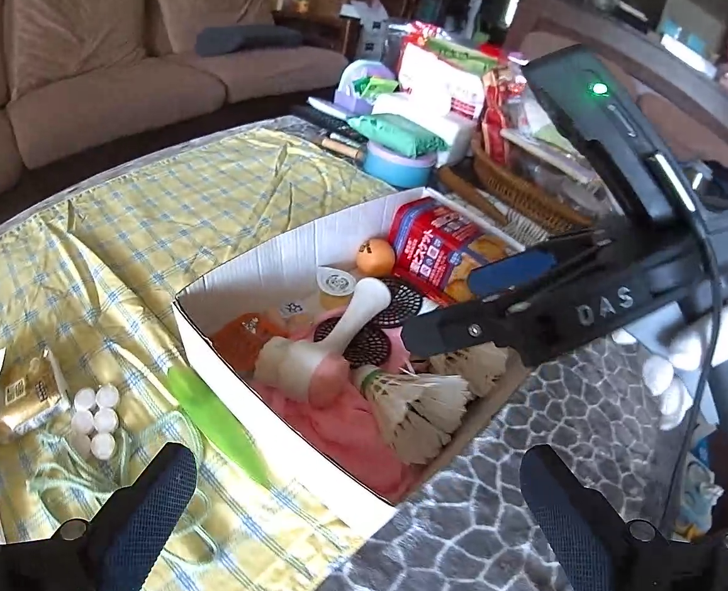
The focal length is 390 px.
> Please determine how far apart the blue tub at [398, 163] and the spot at pixel [405, 5] are. Answer in cm.
I'd say 215.9 cm.
> how far away is the red biscuit box from the camera in this shot
Answer in cm.
About 36.2 cm from the camera.
> Please tell me the depth of the gold packet as seen from the camera. Answer in cm.
Around 19.4 cm.
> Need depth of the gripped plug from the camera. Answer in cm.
I'd need a view that shows the gripped plug, and this one doesn't.
> How much is the distance from the spot at pixel [336, 286] to the spot at pixel [637, 183], in cm?
Straight line: 26.6 cm.
> I'm trying to figure out if the white cardboard box at [297, 234] or the spot at pixel [273, 340] is closer to the camera. Which?
The spot at pixel [273, 340] is in front.
